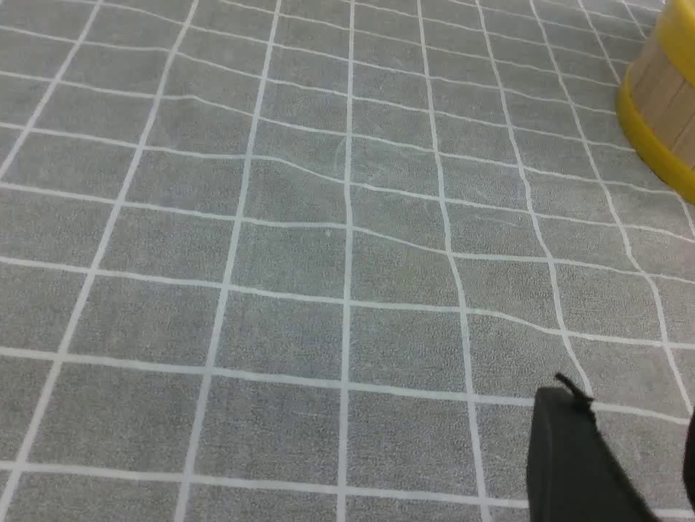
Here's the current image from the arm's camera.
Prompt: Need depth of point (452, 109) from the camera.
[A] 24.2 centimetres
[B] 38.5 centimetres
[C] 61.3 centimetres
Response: [B] 38.5 centimetres

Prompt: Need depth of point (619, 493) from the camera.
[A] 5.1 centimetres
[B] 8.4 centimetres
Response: [B] 8.4 centimetres

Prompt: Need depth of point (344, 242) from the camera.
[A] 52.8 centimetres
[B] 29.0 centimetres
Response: [B] 29.0 centimetres

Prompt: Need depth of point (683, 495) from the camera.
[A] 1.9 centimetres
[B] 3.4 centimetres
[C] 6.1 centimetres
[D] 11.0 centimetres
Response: [D] 11.0 centimetres

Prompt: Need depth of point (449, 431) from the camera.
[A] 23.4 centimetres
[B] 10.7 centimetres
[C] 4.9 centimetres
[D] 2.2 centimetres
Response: [A] 23.4 centimetres

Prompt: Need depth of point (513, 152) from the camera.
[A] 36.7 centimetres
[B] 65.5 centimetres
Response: [A] 36.7 centimetres

